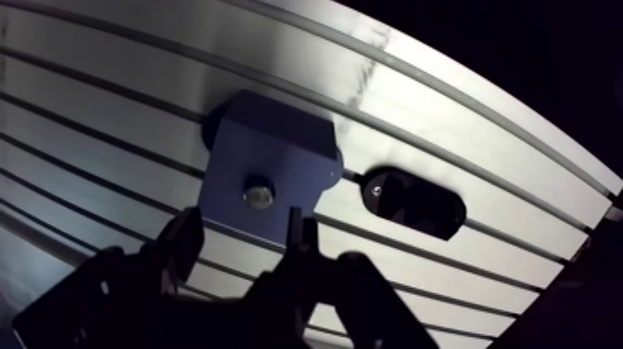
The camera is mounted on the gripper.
The distance from the surface at (297, 106) to the surface at (235, 202) is 9 centimeters.
For the surface at (446, 260) versus the surface at (451, 183), the deeper object is the surface at (446, 260).
Along the camera's viewing axis, the surface at (235, 202) is 23 centimeters out.
Judging by eye, the surface at (225, 213) is 24 centimeters from the camera.
The distance between the lens and the surface at (294, 164) is 22 centimeters.
The range from the camera to the surface at (297, 106) is 27 centimeters.
The surface at (453, 287) sits 36 centimeters from the camera.
The surface at (294, 164) and the surface at (446, 260) are 22 centimeters apart.
